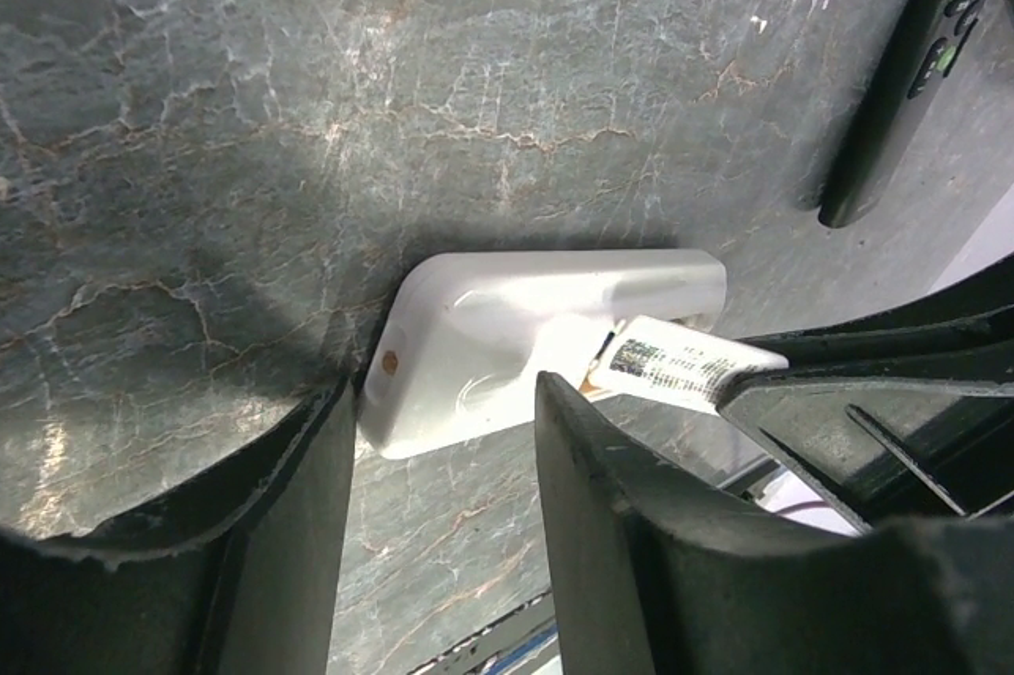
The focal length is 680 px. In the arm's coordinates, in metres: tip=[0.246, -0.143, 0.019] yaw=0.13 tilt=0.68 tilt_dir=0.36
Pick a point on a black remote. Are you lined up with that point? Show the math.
Black remote: at (898, 92)
Going straight down, the gripper lands at: (442, 383)
Offset right in the picture ≈ 0.208 m
Offset up in the picture ≈ 0.006 m
Picture right, in the arm's axes = (cos(yaw), sin(yaw)) = (cos(0.13), sin(0.13)) = (0.992, 0.130)
Picture up, in the arm's axes = (-sin(yaw), cos(yaw)) = (-0.130, 0.992)
Move = offset right * picture right + offset up * picture up = 0.208 * (0.992, 0.130) + 0.006 * (-0.130, 0.992) = (0.206, 0.033) m
Goal = tip + move = (0.246, -0.143) + (0.206, 0.033) = (0.452, -0.110) m
Distance to move = sqrt(0.206^2 + 0.033^2) = 0.209 m
Lined up (within 0.02 m)? 0.209 >= 0.02, so no
